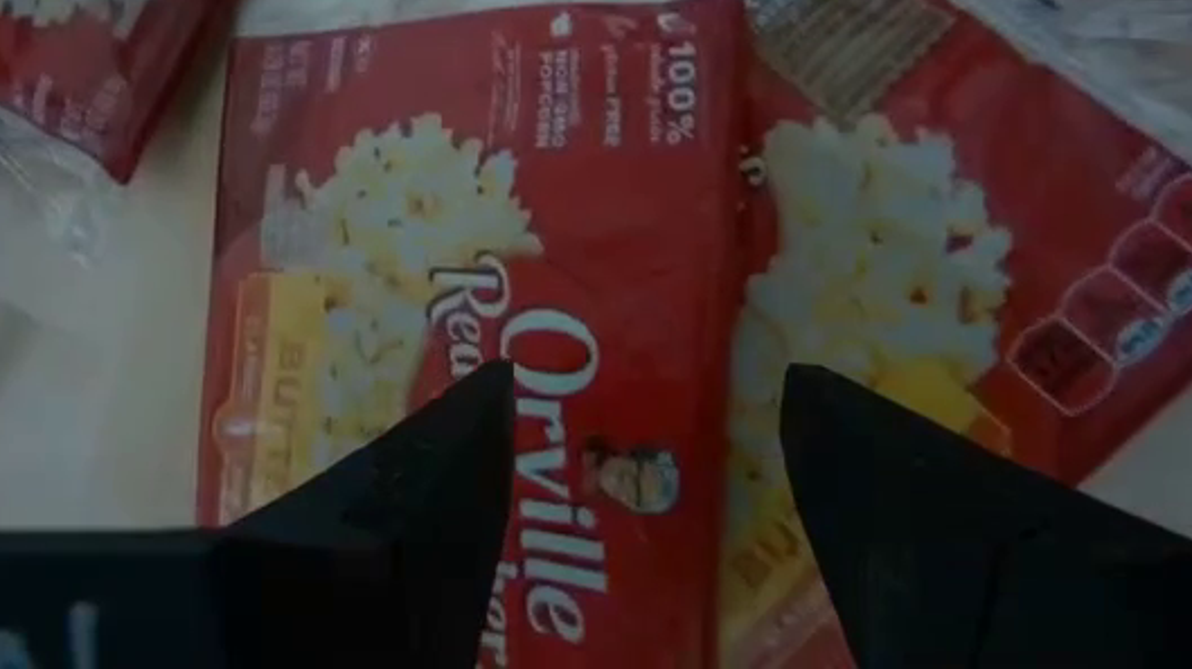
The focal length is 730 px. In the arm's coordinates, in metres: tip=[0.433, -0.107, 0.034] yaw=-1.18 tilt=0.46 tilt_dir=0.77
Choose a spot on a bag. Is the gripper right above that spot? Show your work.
Bag: pixel (474, 320)
Spot straight below the gripper: (663, 394)
Offset right in the picture ≈ -0.033 m
Offset up in the picture ≈ 0.011 m
Picture right, in the arm's axes = (cos(yaw), sin(yaw)) = (cos(-1.18), sin(-1.18)) = (0.381, -0.925)
Picture up, in the arm's axes = (-sin(yaw), cos(yaw)) = (0.925, 0.381)
Move = offset right · picture right + offset up · picture up = -0.033 · (0.381, -0.925) + 0.011 · (0.925, 0.381) = (-0.002, 0.035) m
Target = tip + move = (0.433, -0.107) + (-0.002, 0.035) = (0.431, -0.072) m
Length of the move = √((-0.002)² + 0.035²) = 0.035 m
Lined up (within 0.02 m)? 0.035 ≥ 0.02, so no
